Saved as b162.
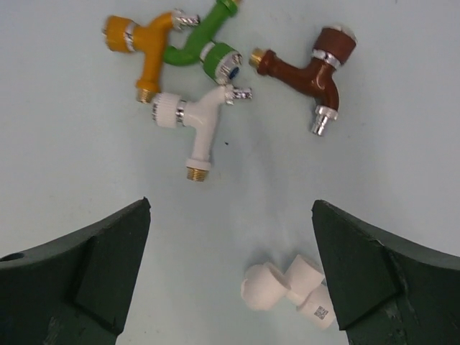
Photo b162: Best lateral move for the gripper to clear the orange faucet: right.
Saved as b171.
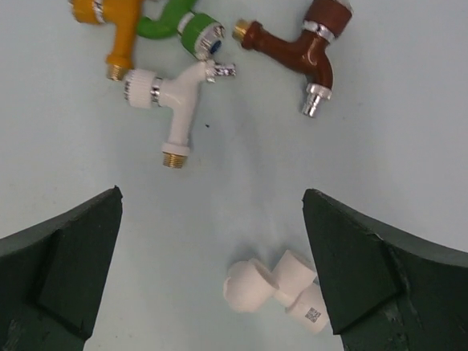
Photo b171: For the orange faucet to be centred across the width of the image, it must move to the right.
